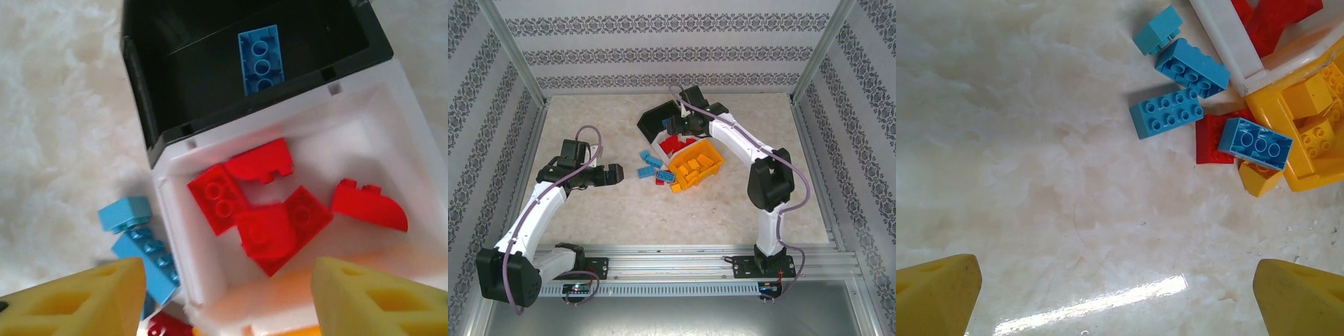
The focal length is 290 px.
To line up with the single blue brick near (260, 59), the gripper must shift right.
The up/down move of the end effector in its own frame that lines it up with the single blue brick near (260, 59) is 4.5 centimetres up.
